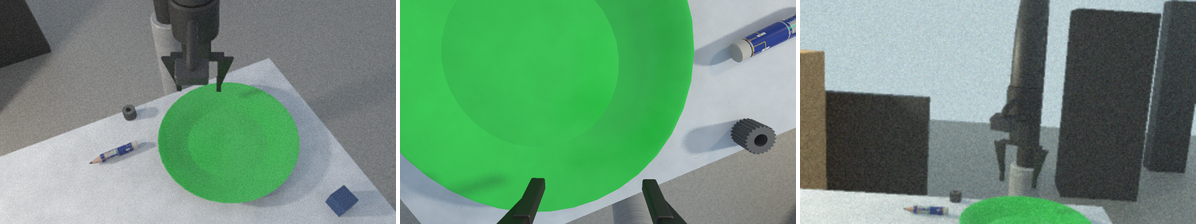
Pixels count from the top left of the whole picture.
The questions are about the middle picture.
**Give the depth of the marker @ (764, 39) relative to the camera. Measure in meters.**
Depth: 0.175 m.

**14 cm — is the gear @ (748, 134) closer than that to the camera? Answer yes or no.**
No

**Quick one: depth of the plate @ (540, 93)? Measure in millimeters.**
Somewhere near 197 mm.

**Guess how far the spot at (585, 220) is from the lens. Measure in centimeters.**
Around 113.3 cm.

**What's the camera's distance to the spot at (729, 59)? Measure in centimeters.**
Its depth is about 19.5 cm.

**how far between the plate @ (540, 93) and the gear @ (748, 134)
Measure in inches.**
Looks like 7.1 in.

